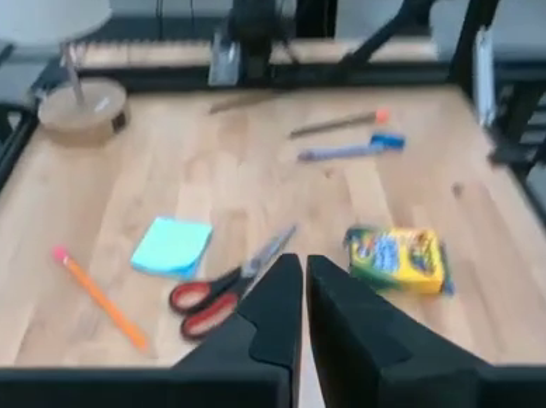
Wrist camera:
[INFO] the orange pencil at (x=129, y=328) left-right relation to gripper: Left
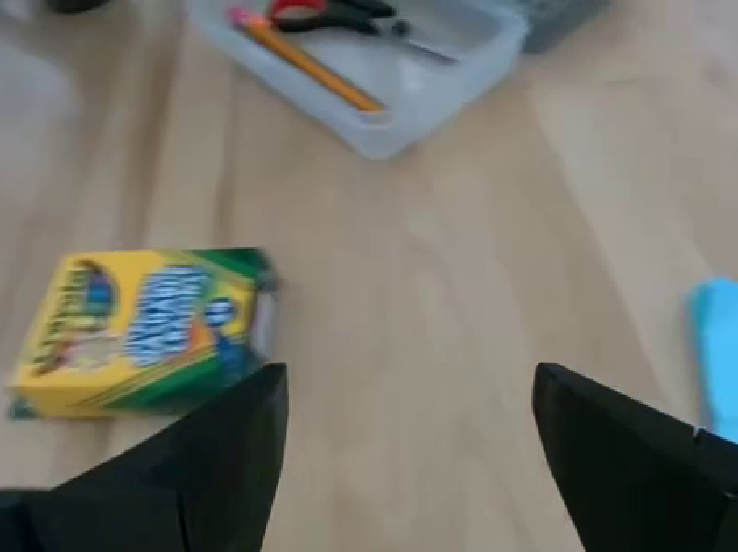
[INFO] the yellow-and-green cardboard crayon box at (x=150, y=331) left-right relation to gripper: Left
